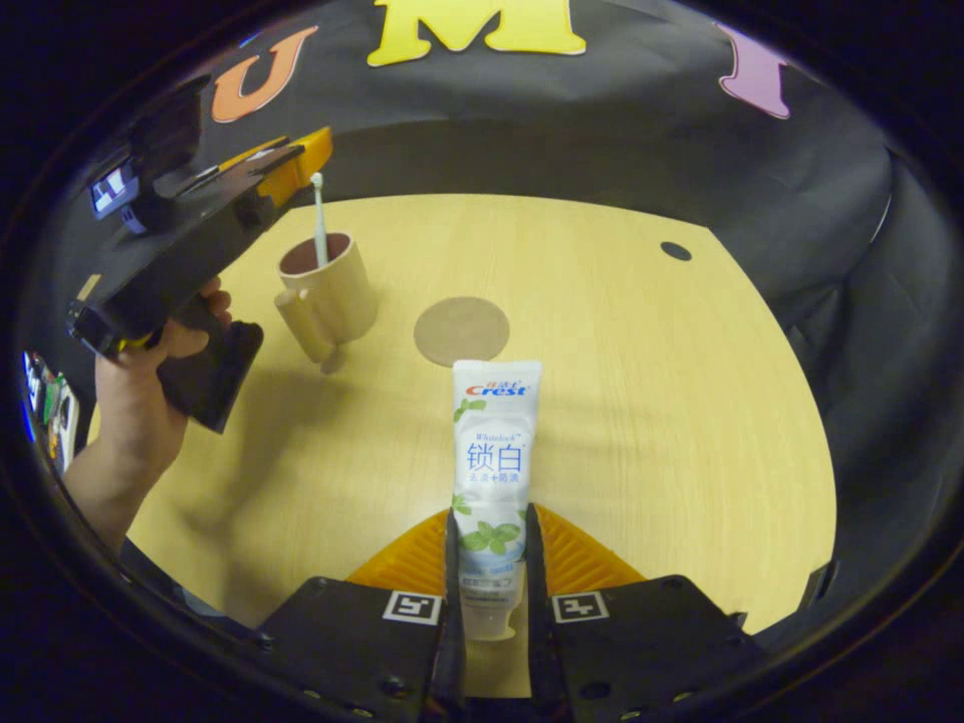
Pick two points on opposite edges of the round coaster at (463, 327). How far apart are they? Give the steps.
Real size ~ 9.2 cm
Opposite edges: (414, 339), (507, 321)
Size in the image = sqrt((507 - 414)**2 + (339 - 321)**2) = 95 px
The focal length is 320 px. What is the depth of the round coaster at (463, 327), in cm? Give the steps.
Distance = focal length * real size / size in the image = 320 * 9.2 / 95 = 31.0 cm
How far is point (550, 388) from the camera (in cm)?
26.6
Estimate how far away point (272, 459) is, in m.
0.22
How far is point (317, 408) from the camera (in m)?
0.25
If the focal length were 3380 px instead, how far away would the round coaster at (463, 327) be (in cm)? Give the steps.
Distance = focal length * real size / size in the image = 3380 * 9.2 / 95 = 327.3 cm
